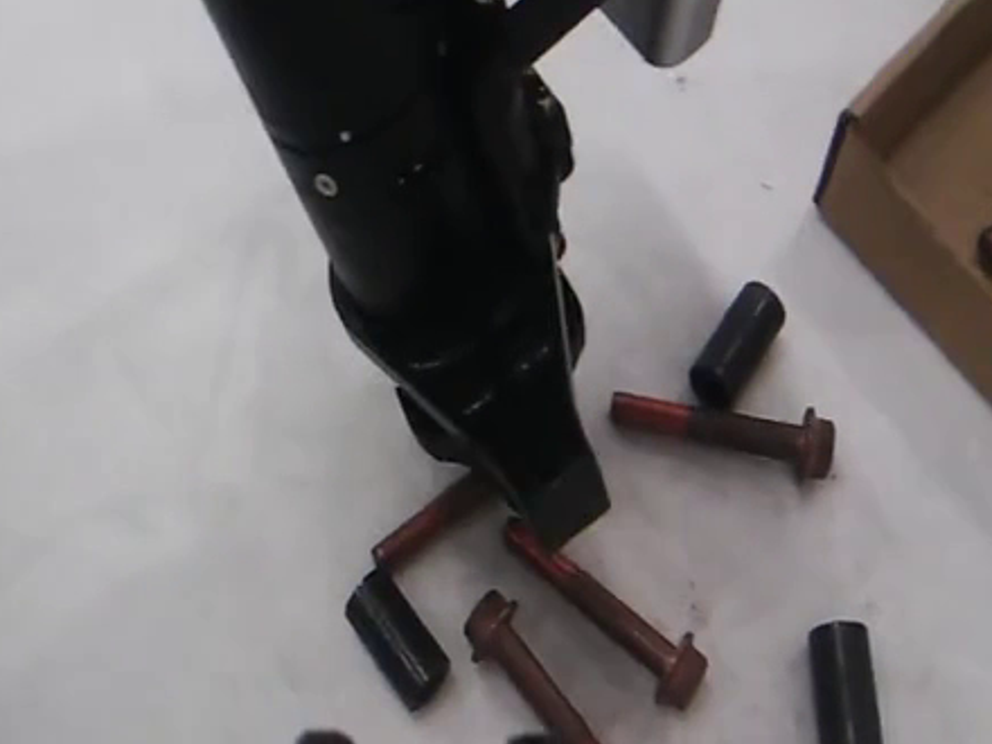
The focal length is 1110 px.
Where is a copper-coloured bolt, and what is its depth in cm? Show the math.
Location: (808, 447)
Edge pixels: (636, 429), (832, 446)
Apparent size = √((832 − 636)² + (446 − 429)²) = 197 px
True size ≈ 5.5 cm
Distance from the camera = focal length × true size ÷ apparent size = 1110 × 5.5 ÷ 197 = 31.0 cm
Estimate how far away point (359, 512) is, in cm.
33.6
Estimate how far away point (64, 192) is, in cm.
38.7
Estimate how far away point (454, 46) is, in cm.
20.8
